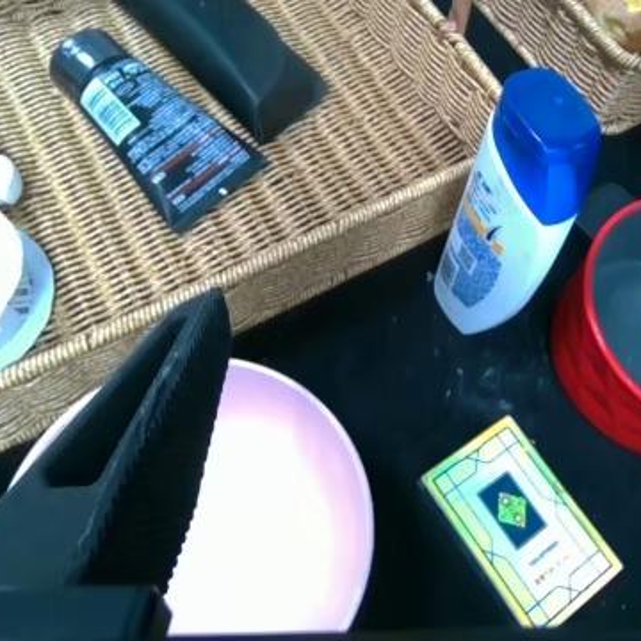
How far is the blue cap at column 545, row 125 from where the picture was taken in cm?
21.5
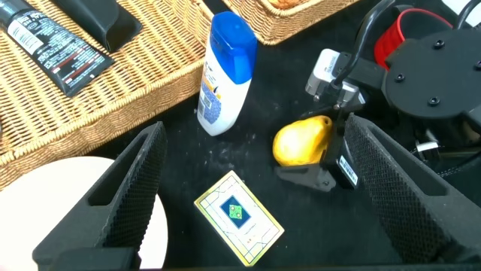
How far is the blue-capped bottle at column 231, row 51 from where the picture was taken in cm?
19.7
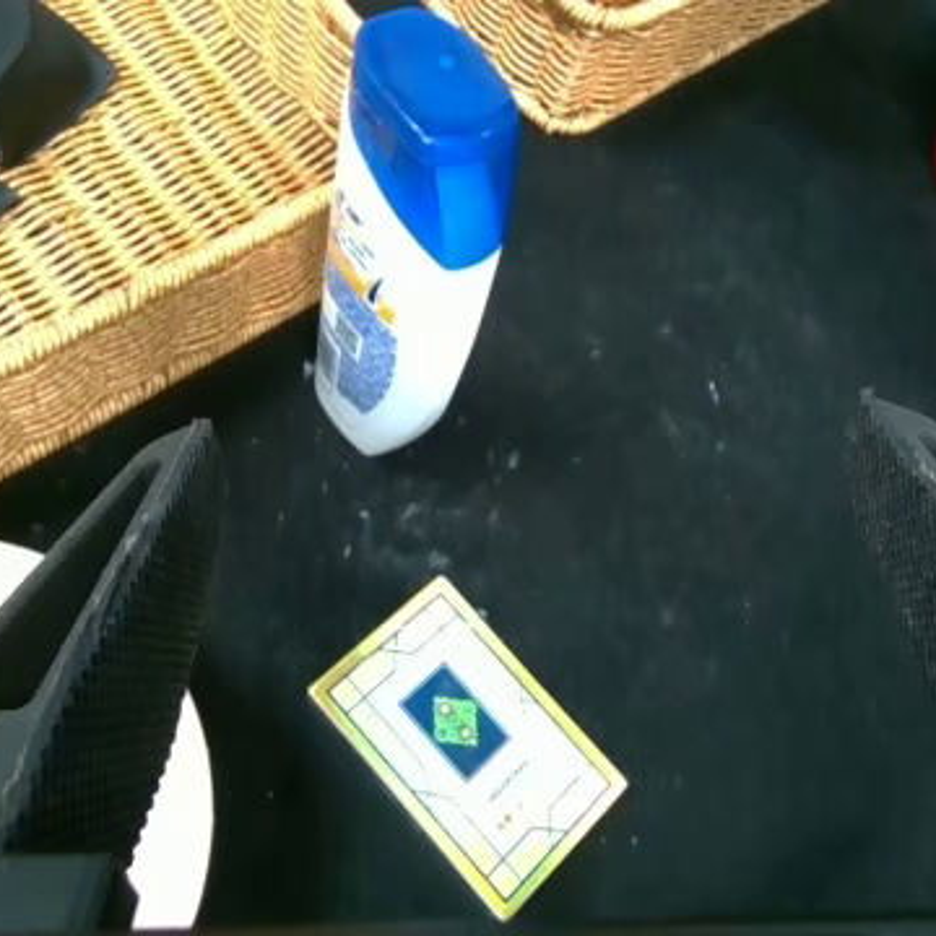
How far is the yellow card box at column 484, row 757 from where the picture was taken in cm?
28.0
